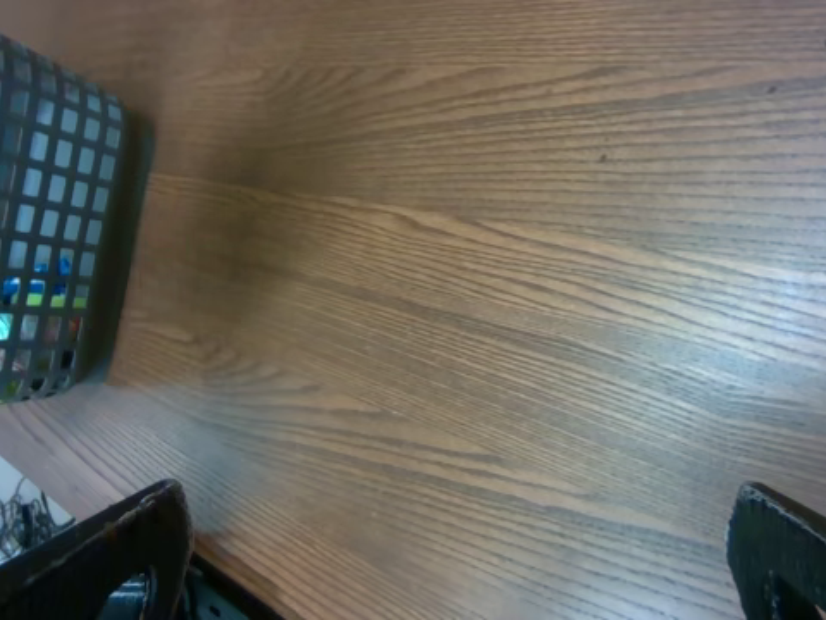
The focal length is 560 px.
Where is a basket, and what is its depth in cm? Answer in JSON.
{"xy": [19, 131], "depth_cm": 52.8}
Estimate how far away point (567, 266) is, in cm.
38.7
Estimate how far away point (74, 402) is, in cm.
69.8
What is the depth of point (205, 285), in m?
0.587
